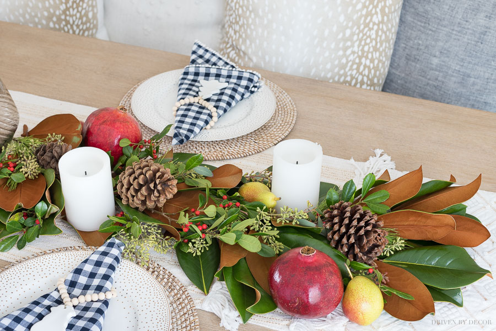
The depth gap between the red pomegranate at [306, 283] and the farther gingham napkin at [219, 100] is 1.3 feet.
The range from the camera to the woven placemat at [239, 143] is 4.1 feet.
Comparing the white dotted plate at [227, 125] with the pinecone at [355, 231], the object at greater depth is the white dotted plate.
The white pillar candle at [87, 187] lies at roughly 3.2 feet from the camera.
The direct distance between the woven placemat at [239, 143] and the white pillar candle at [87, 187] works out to 1.2 feet.
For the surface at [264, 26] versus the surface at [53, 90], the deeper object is the surface at [264, 26].
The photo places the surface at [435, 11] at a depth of 5.4 feet.
